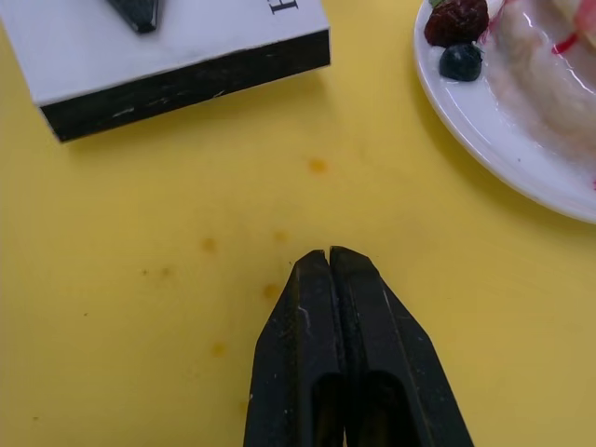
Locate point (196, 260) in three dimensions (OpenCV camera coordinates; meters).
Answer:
(-0.029, 0.011, 0.107)

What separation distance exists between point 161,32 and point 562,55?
12.0cm

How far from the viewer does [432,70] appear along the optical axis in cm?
13.1

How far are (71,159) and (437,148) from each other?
0.125 metres

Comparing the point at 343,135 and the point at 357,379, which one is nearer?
the point at 357,379

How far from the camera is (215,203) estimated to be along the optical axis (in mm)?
114

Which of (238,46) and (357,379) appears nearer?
(357,379)

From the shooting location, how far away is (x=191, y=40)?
0.107 meters

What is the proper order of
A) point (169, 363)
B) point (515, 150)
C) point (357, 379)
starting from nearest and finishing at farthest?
1. point (357, 379)
2. point (169, 363)
3. point (515, 150)

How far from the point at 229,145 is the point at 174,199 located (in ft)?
0.084

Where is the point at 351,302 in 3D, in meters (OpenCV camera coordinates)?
(0.011, 0.016, 0.071)

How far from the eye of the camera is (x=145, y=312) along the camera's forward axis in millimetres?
99

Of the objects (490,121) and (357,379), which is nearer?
(357,379)

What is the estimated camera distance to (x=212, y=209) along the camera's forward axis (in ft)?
0.370

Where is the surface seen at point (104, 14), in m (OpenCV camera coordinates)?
(-0.056, -0.061, 0.105)

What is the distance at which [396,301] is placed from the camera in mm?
73

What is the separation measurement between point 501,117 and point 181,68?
10.8cm

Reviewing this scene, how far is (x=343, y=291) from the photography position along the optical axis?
0.075m

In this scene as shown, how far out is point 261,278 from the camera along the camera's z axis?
108 millimetres

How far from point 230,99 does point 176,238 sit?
5.3cm

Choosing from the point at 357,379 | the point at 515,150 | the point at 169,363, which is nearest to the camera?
the point at 357,379

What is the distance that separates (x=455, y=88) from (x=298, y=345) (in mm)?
111

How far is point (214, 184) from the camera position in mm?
115
